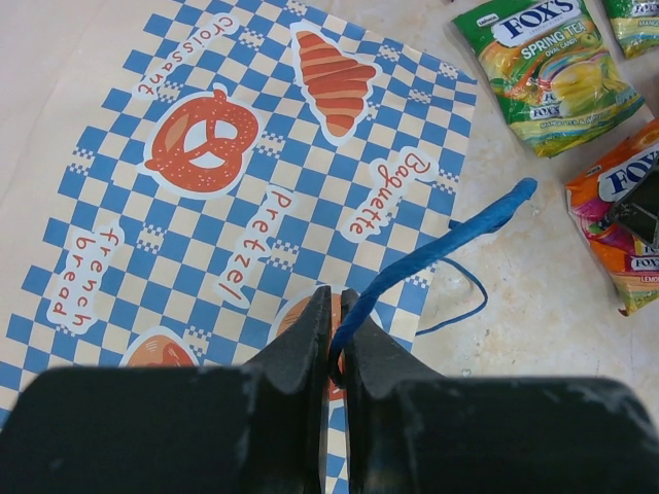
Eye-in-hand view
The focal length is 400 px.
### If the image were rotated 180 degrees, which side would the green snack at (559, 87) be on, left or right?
left

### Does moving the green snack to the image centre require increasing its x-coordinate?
no

